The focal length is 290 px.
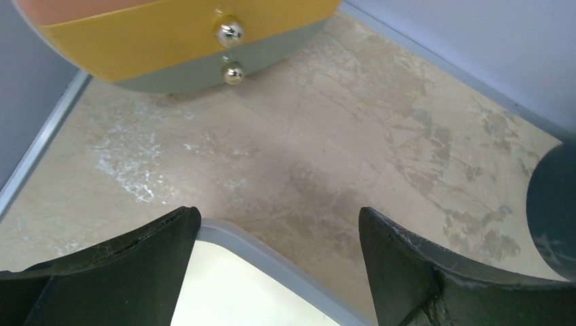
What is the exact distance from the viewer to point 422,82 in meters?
0.41

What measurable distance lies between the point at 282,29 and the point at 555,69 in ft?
1.20

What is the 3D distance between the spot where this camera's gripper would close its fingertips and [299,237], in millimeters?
221

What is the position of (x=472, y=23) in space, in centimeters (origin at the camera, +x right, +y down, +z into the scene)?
(22.7, -17.9, 36.3)

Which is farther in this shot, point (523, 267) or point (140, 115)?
point (523, 267)

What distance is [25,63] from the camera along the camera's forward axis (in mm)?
305

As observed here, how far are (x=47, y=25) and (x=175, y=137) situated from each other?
18.3cm

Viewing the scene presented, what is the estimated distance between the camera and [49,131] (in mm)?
330

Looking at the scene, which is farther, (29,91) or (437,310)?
(29,91)

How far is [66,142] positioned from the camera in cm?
32.2

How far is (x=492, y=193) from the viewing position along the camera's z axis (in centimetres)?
41.5

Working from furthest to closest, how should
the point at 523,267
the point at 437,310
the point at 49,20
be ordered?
the point at 523,267 > the point at 49,20 > the point at 437,310

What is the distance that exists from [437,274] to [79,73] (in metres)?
0.43

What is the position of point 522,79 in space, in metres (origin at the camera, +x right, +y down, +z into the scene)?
(0.328, -0.124, 0.413)

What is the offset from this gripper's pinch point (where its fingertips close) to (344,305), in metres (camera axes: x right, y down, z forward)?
(0.038, 0.059, 0.026)

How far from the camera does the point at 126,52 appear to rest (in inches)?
8.35

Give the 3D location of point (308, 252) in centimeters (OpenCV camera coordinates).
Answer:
(2.0, 10.6, 36.0)

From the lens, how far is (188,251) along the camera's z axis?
13.6 centimetres

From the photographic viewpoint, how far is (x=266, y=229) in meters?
0.35

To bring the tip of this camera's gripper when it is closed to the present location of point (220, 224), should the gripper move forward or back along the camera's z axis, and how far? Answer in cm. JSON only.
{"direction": "forward", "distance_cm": 2.1}

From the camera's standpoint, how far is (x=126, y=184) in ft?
1.08

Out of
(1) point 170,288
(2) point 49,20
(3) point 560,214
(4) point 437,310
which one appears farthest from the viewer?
(3) point 560,214

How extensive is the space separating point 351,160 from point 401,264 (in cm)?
29.4

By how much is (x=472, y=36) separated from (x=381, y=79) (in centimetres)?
12.9

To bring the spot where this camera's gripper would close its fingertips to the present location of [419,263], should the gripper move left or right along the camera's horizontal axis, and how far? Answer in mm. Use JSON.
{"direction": "right", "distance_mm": 42}

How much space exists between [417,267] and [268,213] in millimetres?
283

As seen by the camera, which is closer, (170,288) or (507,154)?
(170,288)
